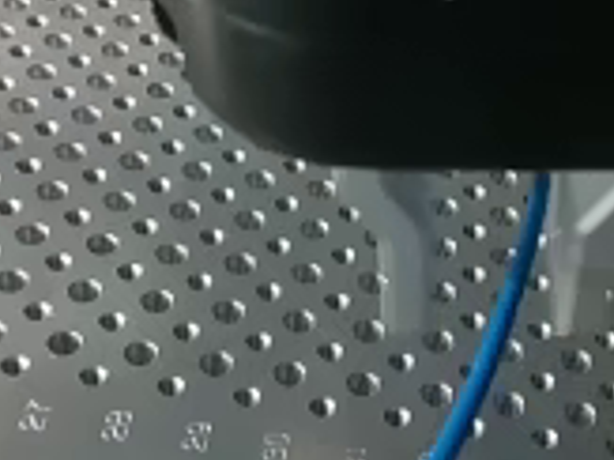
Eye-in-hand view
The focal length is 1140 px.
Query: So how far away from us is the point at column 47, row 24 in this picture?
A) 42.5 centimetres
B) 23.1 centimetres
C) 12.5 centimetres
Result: A)
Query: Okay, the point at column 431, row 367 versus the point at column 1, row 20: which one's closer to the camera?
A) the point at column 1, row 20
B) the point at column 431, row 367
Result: B)
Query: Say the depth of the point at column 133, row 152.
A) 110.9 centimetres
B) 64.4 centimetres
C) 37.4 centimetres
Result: C)
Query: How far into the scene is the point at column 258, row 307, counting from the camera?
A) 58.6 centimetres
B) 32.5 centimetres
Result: B)
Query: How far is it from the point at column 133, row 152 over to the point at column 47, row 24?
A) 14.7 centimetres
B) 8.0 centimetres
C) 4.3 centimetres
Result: B)
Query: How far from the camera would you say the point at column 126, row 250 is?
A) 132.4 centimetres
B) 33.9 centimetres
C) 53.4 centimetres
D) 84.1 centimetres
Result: B)
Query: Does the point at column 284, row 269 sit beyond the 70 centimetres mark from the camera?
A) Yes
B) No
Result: B)
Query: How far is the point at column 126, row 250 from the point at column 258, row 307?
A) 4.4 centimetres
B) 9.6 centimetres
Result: A)
